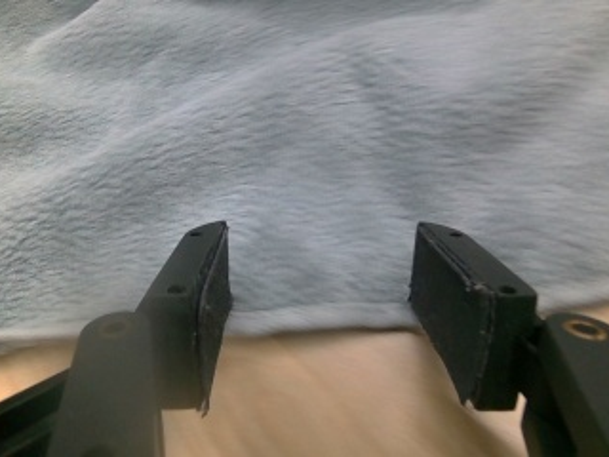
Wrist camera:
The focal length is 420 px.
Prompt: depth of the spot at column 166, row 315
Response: 7.0 centimeters

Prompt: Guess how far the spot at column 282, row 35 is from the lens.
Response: 17.1 centimeters

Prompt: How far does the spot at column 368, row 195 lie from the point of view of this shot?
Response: 13.3 centimeters

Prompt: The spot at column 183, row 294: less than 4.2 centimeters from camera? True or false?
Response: false

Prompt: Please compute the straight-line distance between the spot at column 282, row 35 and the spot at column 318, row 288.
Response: 11.2 centimeters

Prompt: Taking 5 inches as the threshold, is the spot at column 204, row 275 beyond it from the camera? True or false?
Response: false

